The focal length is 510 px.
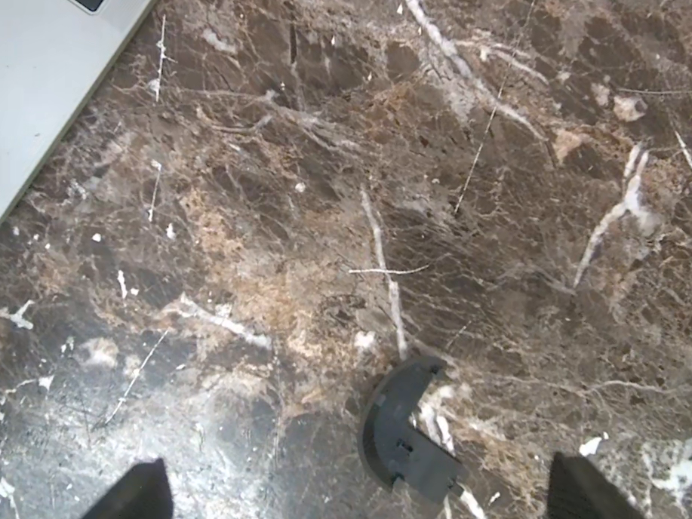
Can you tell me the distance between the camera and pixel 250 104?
0.701 feet

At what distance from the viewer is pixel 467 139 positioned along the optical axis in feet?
0.734

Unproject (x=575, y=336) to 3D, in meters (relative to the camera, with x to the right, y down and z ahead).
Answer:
(0.105, 0.031, 0.233)

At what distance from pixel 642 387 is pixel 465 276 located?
0.096 m

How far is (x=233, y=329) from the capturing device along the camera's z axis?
21.8cm

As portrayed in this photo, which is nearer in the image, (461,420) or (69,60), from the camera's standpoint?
(69,60)

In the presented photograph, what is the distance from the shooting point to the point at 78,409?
0.215 metres

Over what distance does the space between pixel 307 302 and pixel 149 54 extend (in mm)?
119

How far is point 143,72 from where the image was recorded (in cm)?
20.9

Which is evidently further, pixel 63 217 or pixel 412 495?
pixel 412 495

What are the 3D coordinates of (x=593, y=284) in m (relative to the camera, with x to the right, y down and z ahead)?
(0.114, 0.009, 0.232)

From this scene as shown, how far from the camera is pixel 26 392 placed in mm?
212

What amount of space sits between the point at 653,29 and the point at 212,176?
0.217m

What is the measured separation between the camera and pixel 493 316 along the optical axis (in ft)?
0.751

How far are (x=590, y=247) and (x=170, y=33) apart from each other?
207mm

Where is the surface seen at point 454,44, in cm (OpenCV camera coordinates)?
(5.0, -9.2, 22.1)

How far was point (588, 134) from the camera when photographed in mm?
229

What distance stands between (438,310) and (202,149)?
12.1cm

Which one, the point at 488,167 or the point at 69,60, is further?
the point at 488,167

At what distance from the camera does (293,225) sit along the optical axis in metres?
0.218

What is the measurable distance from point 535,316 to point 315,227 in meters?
0.106
